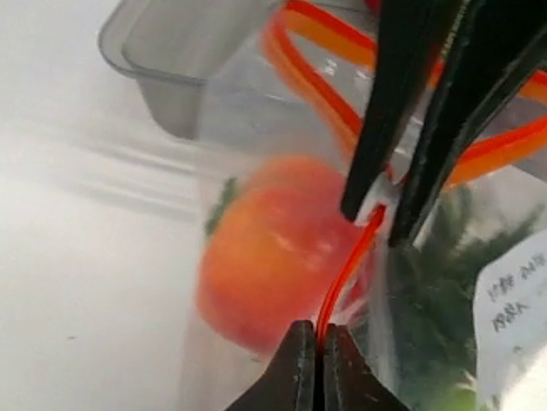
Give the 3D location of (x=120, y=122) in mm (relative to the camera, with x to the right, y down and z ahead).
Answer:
(-122, -66, 549)

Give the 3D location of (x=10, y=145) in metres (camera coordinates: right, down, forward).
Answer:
(-0.203, -0.045, 0.534)

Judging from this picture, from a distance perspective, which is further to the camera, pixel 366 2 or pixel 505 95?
pixel 366 2

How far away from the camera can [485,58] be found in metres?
0.13

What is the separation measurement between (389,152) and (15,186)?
41.0cm

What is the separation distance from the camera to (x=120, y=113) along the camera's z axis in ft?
1.82

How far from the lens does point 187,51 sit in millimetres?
581

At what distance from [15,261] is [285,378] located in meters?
0.40

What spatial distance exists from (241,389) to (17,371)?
0.455 feet

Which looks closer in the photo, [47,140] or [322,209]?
[322,209]

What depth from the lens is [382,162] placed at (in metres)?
0.16

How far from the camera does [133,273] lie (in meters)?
0.46

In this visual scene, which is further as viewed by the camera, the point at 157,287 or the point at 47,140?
the point at 47,140

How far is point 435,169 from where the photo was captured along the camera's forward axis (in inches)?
6.00

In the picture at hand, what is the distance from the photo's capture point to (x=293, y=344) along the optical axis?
0.13 m

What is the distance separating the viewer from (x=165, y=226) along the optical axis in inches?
18.90

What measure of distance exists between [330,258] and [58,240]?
0.31 metres

